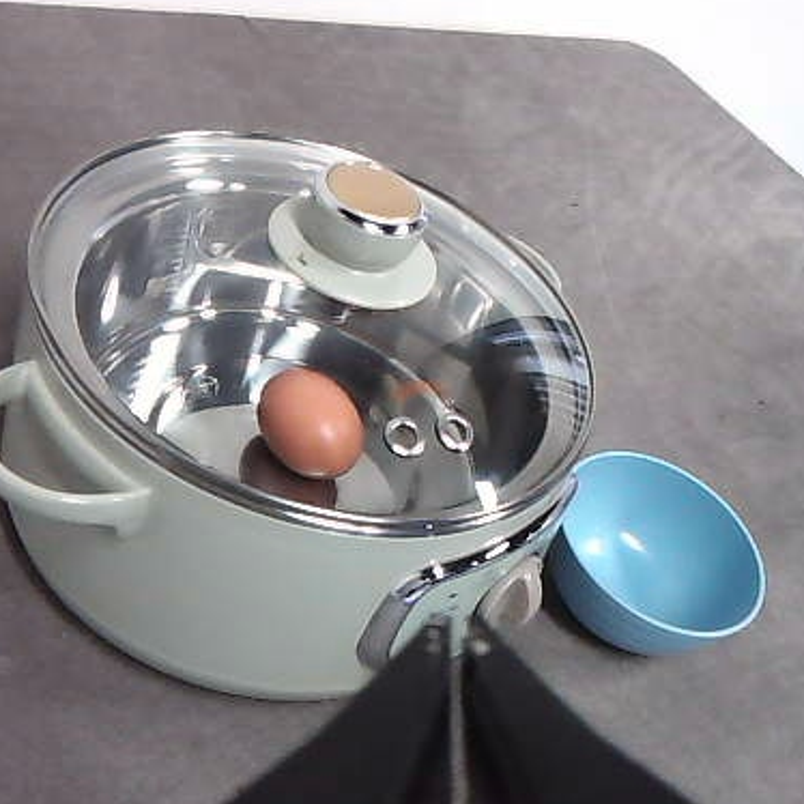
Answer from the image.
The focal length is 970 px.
side-to-side offset of the brown egg at (308, 418) from fingertips
Answer in a sentence.
The horizontal offset in the image from the tool tip to the brown egg at (308, 418) is 6.7 centimetres left.
How far should I advance the hand so its fingertips are level with the lid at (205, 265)? Answer in a sentence.
Moving straight along its axis, the tool tip reaches the level of the lid after 35.0 centimetres.
The gripper must shift which way to line up with the lid, left or right? Answer in a sentence.
To center on the lid, the arm must translate left.
